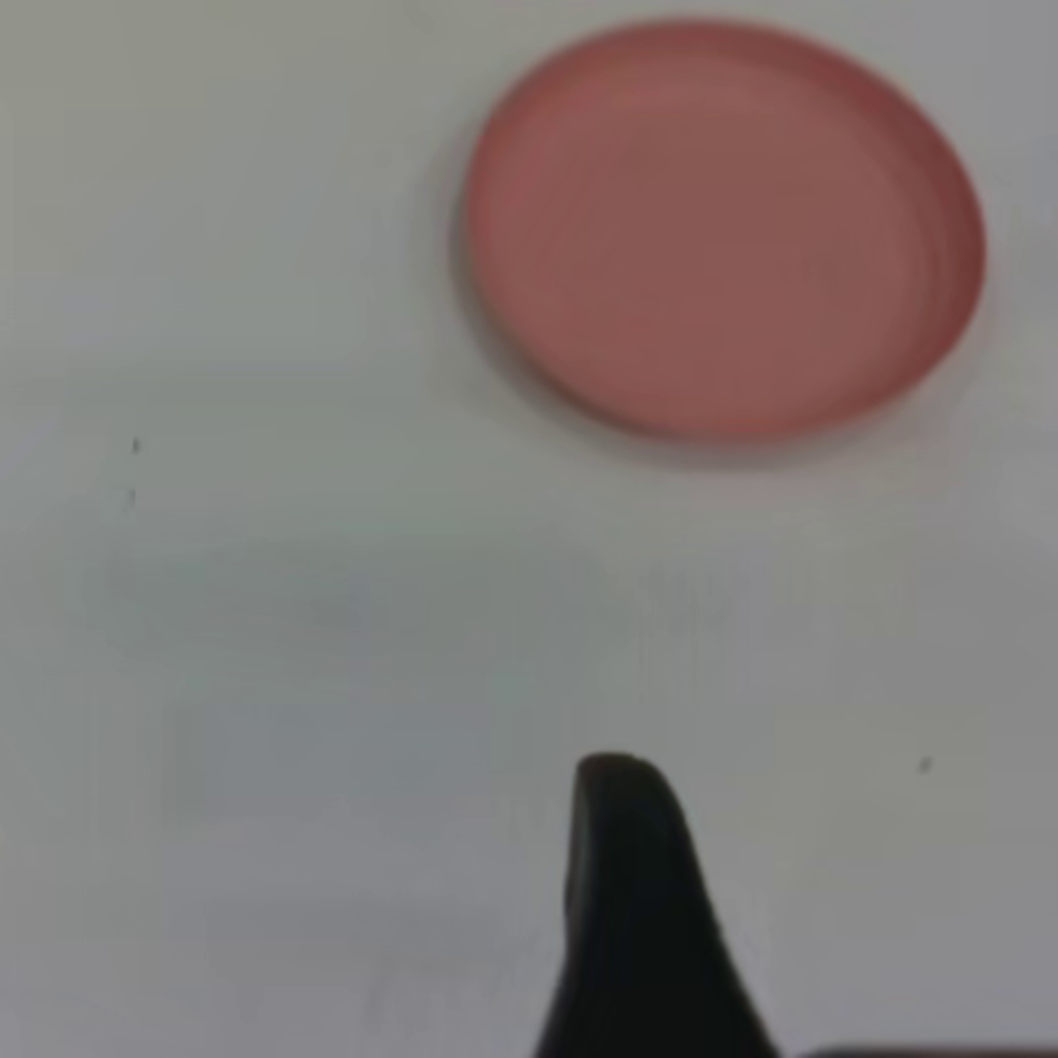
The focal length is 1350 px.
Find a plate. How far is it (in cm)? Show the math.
Location: (726, 227)
Edges: (465, 211), (986, 254)
Size in the image = sqrt((986 - 465)^2 + (254 - 211)^2) = 523 px
True size ≈ 20.4 cm
Distance = focal length * true size / size in the image = 1350 * 20.4 / 523 = 52.7 cm
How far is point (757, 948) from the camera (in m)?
0.435
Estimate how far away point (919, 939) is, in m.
0.436
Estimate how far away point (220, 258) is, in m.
0.540
